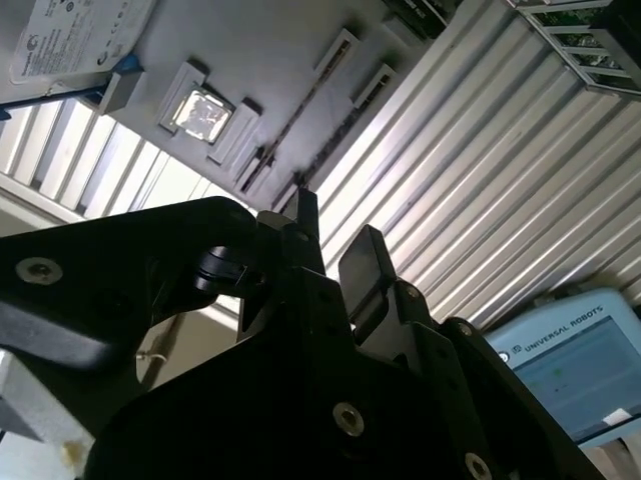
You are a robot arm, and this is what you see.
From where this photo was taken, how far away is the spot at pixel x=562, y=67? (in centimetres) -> The spot at pixel x=562, y=67 sits about 29.8cm away.
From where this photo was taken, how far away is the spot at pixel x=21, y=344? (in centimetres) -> The spot at pixel x=21, y=344 sits about 6.2cm away.
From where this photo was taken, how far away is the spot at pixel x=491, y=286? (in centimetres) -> The spot at pixel x=491, y=286 sits about 39.3cm away.
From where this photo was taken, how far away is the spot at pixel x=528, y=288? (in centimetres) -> The spot at pixel x=528, y=288 sits about 39.4cm away.
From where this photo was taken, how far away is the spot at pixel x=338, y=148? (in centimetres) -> The spot at pixel x=338, y=148 sits about 32.1cm away.
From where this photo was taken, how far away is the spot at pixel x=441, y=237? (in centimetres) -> The spot at pixel x=441, y=237 sits about 36.7cm away.
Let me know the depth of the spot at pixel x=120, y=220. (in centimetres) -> Close to 8.7cm.
